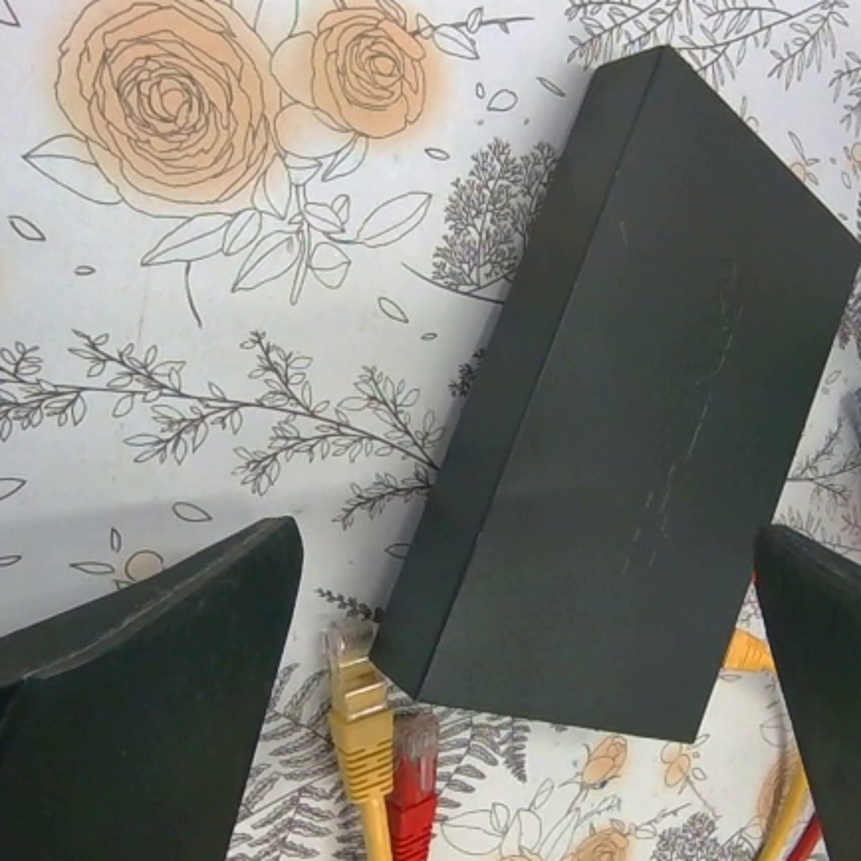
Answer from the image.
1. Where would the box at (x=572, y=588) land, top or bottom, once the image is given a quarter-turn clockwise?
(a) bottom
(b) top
a
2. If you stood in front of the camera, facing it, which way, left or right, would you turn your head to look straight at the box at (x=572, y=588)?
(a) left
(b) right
a
